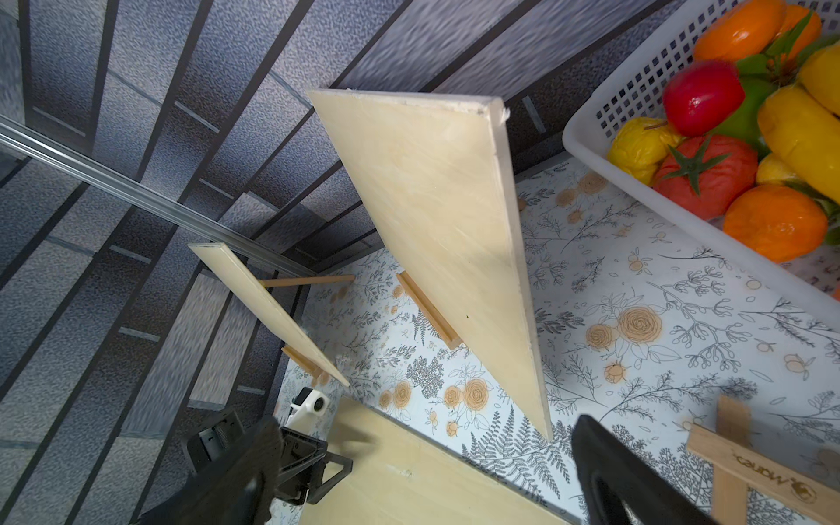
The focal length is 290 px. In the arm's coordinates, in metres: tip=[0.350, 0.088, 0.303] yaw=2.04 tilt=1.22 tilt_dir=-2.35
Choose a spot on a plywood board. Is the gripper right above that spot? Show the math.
Plywood board: pixel (421, 148)
Spot straight below the gripper: (629, 476)
Gap right in the image ≈ -0.001 m
Gap up in the image ≈ 0.142 m
Image right, in the arm's axes = (cos(yaw), sin(yaw)) = (cos(2.04), sin(2.04)) = (-0.452, 0.892)
Image up, in the arm's axes = (-sin(yaw), cos(yaw)) = (-0.892, -0.452)
Move = gap right * image right + gap up * image up = -0.001 * (-0.452, 0.892) + 0.142 * (-0.892, -0.452) = (-0.126, -0.065) m
Target = tip + move = (0.350, 0.088) + (-0.126, -0.065) = (0.224, 0.023) m
Length of the move = sqrt((-0.126)^2 + (-0.065)^2) = 0.142 m
Lined up (within 0.02 m)? 0.142 >= 0.02, so no
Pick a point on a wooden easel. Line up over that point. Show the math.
Wooden easel: pixel (745, 469)
Spot straight below the gripper: (629, 476)
Gap right in the image ≈ 0.081 m
Gap up in the image ≈ 0.001 m
Image right, in the arm's axes = (cos(yaw), sin(yaw)) = (cos(2.04), sin(2.04)) = (-0.452, 0.892)
Image up, in the arm's axes = (-sin(yaw), cos(yaw)) = (-0.892, -0.452)
Move = gap right * image right + gap up * image up = 0.081 * (-0.452, 0.892) + 0.001 * (-0.892, -0.452) = (-0.038, 0.072) m
Target = tip + move = (0.350, 0.088) + (-0.038, 0.072) = (0.312, 0.160) m
Length of the move = sqrt((-0.038)^2 + 0.072^2) = 0.081 m
Lined up before the move (within 0.02 m)? 0.081 >= 0.02, so no
